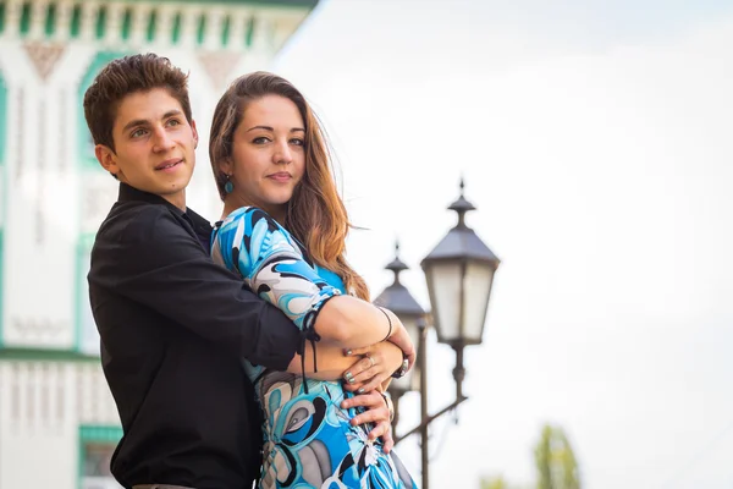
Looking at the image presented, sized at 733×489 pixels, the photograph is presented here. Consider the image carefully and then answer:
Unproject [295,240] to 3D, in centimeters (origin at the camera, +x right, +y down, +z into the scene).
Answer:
(-17, -1, 476)

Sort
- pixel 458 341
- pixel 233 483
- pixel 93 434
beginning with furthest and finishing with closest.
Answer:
pixel 93 434 → pixel 458 341 → pixel 233 483

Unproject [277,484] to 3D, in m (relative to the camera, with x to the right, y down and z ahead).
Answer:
(-0.19, 0.52, 4.43)

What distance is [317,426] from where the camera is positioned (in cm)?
441

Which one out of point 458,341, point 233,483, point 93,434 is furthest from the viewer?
point 93,434

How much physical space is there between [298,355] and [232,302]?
0.20m

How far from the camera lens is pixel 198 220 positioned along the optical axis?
16.2ft

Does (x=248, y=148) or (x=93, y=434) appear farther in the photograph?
(x=93, y=434)

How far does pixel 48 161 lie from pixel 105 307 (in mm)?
22358

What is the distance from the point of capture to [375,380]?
4.59 metres

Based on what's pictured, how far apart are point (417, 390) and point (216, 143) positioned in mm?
8893

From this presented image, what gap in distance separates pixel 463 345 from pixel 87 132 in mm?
16622

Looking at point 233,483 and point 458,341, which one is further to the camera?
point 458,341

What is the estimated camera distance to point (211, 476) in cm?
435

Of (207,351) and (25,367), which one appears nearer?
(207,351)

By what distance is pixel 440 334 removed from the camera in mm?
10847

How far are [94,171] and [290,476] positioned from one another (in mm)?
22637

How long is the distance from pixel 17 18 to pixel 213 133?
72.3 ft

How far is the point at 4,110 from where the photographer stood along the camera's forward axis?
26.4 m

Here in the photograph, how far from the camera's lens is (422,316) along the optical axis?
12.5 m

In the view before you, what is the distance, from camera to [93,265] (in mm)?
4659

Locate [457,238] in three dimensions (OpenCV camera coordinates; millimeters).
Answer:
(499, -30, 11140)

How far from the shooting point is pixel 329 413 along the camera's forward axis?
444 cm
